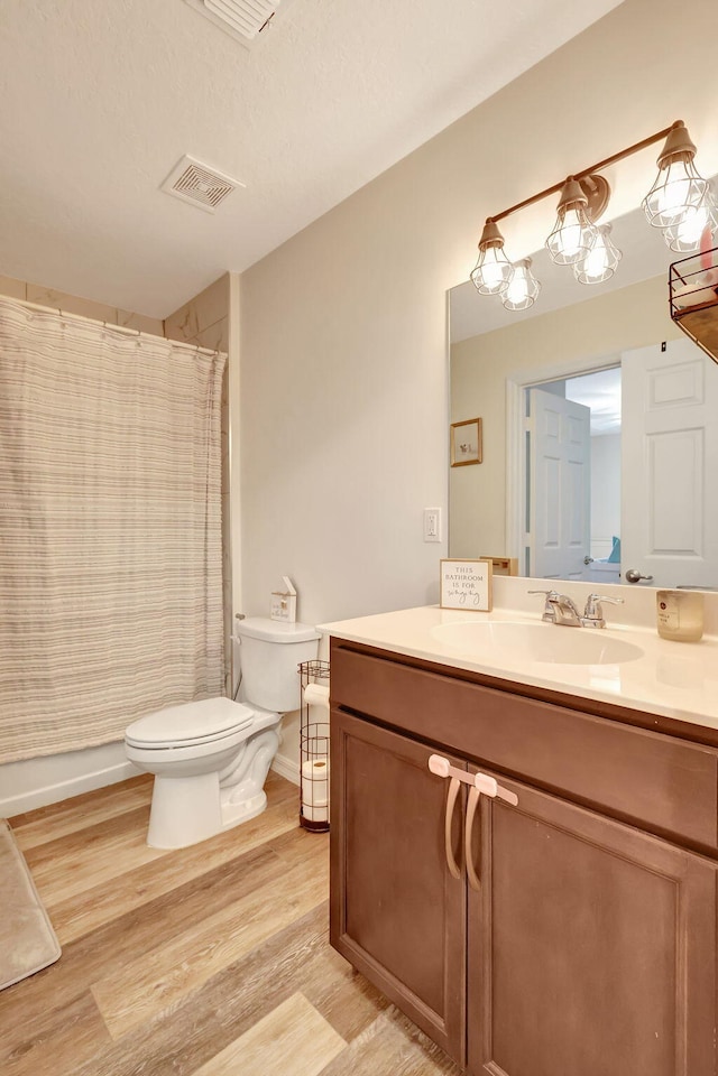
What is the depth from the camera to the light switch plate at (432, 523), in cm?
166.9
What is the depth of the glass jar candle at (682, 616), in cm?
107.7
